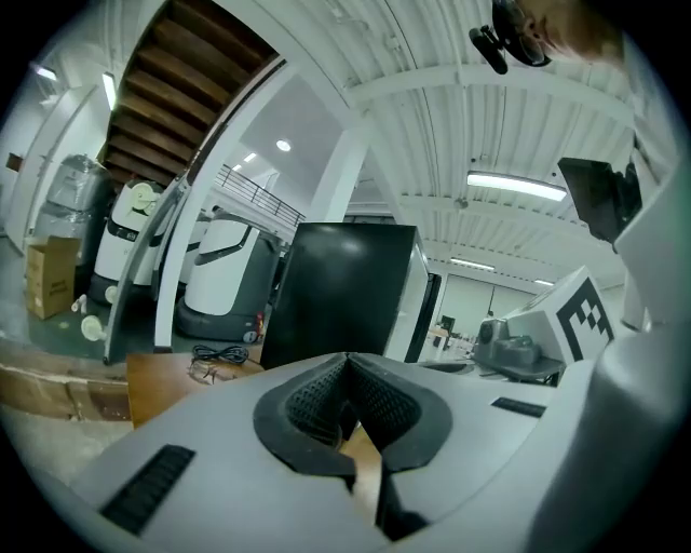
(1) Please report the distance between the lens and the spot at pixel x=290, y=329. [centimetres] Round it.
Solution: 46 cm
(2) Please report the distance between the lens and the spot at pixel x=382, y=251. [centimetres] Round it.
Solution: 36 cm
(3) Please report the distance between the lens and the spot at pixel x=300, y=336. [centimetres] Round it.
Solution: 44 cm
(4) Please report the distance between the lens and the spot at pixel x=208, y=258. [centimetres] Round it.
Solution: 115 cm
